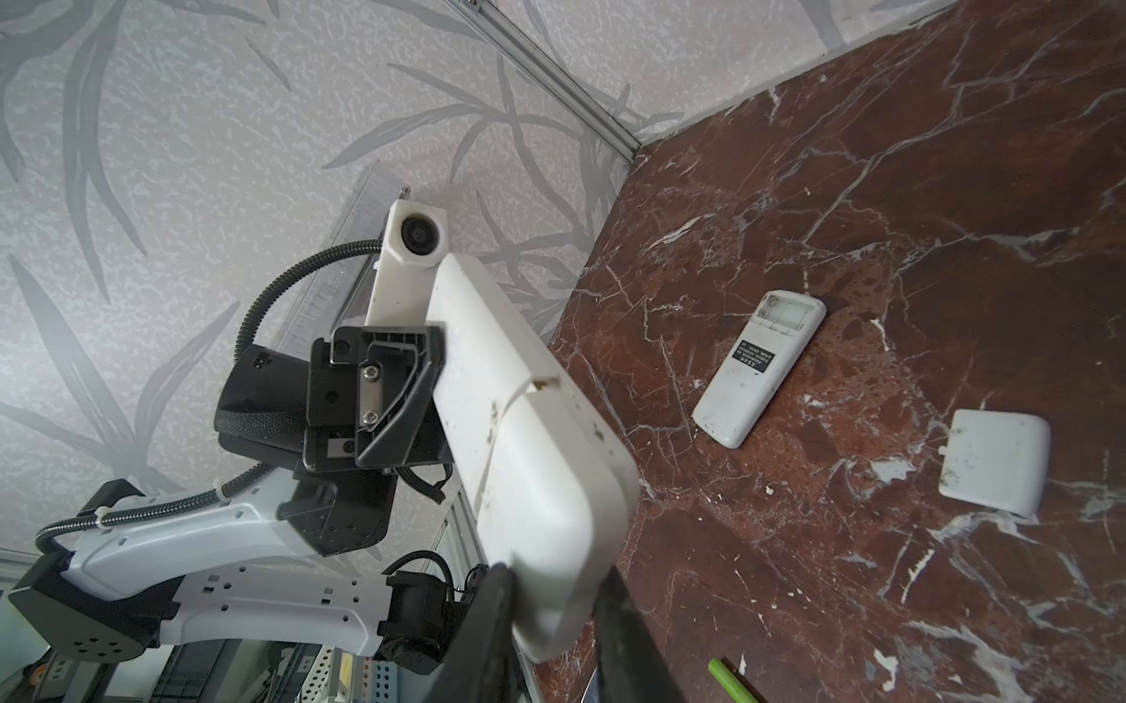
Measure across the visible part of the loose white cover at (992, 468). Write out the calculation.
True span ≈ 4.9 cm
Edge pixels: (982, 505), (1008, 412)
Span in the image = √((1008 - 982)² + (505 - 412)²) = 97 px
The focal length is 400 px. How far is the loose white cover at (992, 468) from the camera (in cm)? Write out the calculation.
Distance = focal length × true span / span in the image = 400 × 4.9 / 97 = 20.2 cm
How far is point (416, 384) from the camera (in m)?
0.158
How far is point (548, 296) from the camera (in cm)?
81.5
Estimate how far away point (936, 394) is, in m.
0.244
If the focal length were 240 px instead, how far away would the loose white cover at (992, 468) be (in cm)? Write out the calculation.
Distance = focal length × true span / span in the image = 240 × 4.9 / 97 = 12.1 cm
